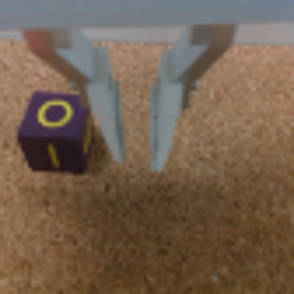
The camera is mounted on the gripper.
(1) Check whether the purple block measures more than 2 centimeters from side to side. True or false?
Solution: true
